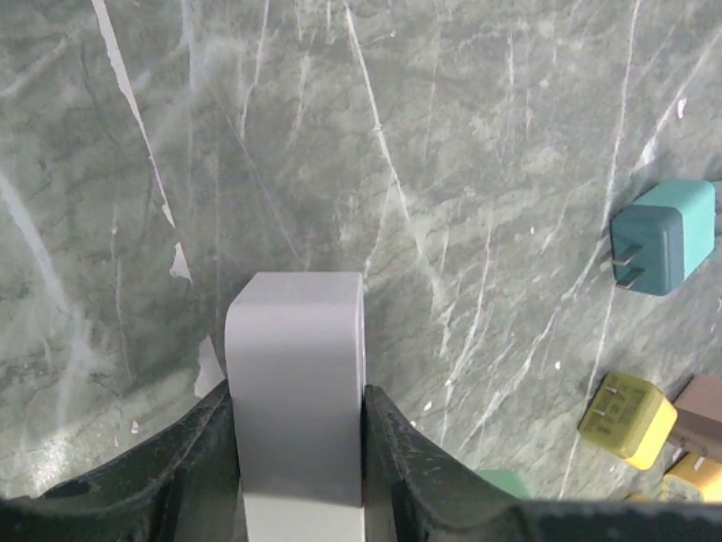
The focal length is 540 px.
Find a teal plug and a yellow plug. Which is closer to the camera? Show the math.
Teal plug: at (661, 232), depth ≈ 23.8 cm
Yellow plug: at (631, 417), depth ≈ 27.0 cm
Compare the depths: 23.8 < 27.0
Answer: teal plug
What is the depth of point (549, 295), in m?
0.245
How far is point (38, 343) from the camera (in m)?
0.138
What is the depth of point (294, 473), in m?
0.135
